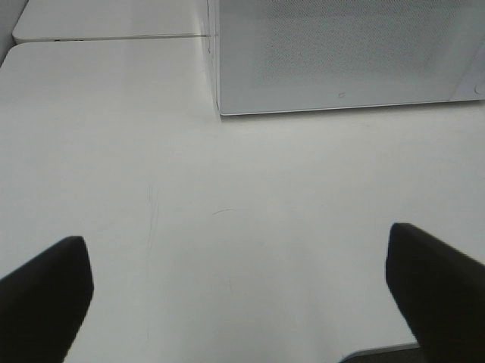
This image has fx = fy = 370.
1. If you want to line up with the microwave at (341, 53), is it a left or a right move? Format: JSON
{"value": "right"}
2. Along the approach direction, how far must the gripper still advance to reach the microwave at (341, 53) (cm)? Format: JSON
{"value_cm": 40.5}
